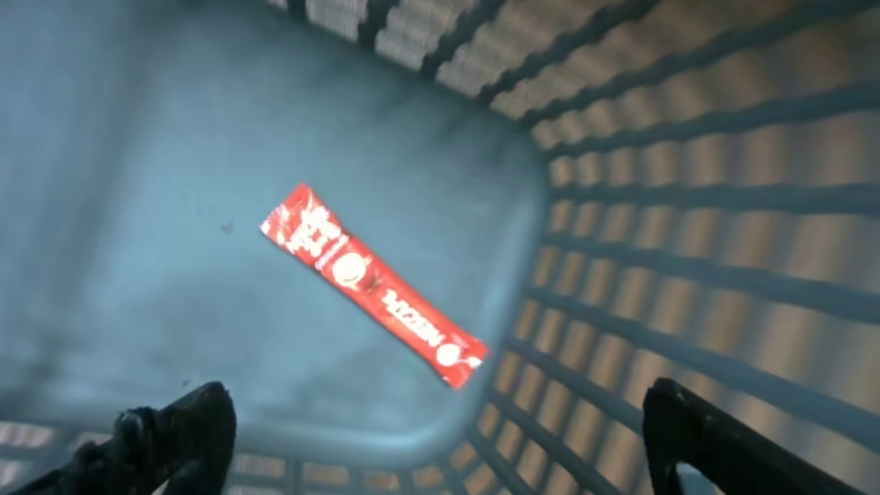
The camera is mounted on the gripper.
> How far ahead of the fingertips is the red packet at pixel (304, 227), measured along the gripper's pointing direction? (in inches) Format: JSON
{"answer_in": 6.3}
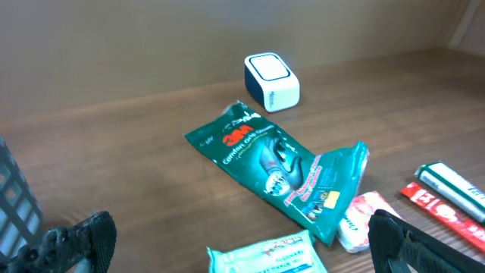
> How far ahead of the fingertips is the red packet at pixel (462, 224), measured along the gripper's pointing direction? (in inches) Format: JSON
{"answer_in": 5.7}
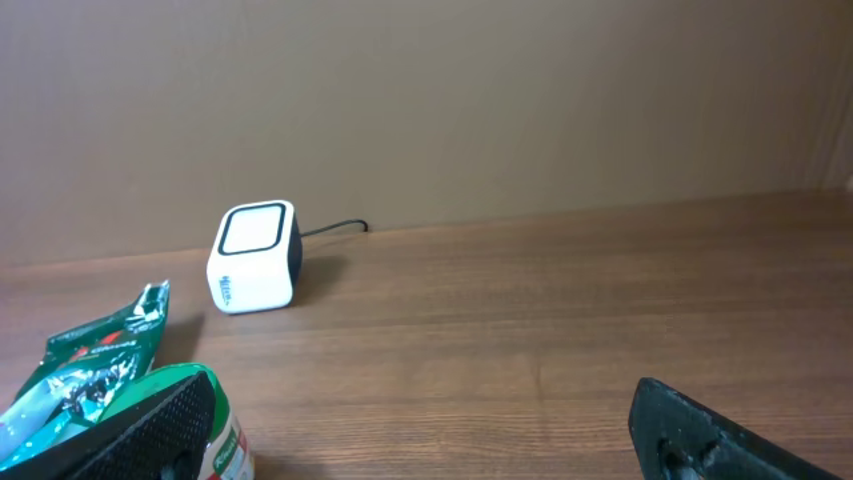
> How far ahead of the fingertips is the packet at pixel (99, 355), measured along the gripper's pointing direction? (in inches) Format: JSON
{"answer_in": 8.9}
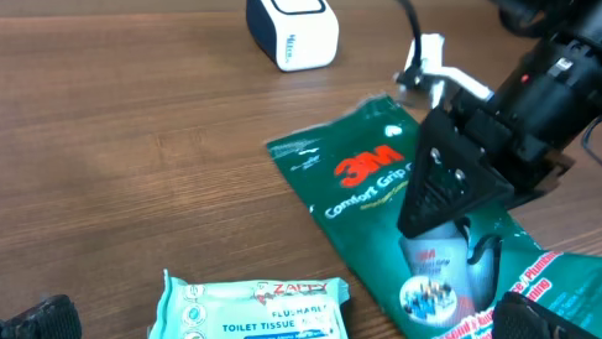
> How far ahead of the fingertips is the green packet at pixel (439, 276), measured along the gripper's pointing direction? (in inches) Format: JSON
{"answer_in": 5.5}
